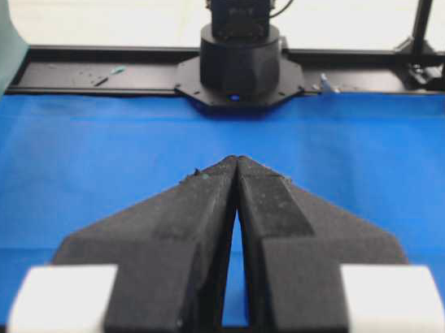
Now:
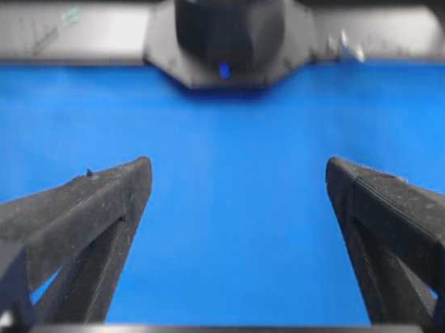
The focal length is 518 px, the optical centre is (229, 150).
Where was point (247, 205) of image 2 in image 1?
hidden
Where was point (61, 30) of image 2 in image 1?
[112, 77]
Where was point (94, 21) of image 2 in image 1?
[136, 73]
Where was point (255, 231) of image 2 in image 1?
hidden
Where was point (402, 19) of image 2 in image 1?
[370, 75]
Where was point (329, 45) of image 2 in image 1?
[313, 87]
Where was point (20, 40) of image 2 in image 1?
[80, 82]
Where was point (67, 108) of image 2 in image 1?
[118, 121]
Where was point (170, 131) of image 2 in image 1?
[195, 136]
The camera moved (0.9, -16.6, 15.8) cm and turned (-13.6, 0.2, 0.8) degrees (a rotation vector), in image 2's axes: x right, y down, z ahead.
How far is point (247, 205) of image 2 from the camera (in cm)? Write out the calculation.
Same point in image 1: hidden, so can't triangulate
Estimated depth ≈ 46.8 cm
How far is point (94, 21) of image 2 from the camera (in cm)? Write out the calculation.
Same point in image 1: (136, 73)
Lens distortion: small
Without the rotation = (136, 73) rotated by (13.6, -0.2, -0.8) degrees = (126, -58)
Shift in y = -58 - 21 = -79 px
Pixels from centre = -58 - 150 = -208 px
Depth = (focal length × move down - pixels from centre × move ahead) / shift = (518 × (-16.6) - (-208) × 15.8) / (-79) = (-8598.8 - (-3286.4)) / (-79) = -5312.4 / (-79) = 67.2 cm
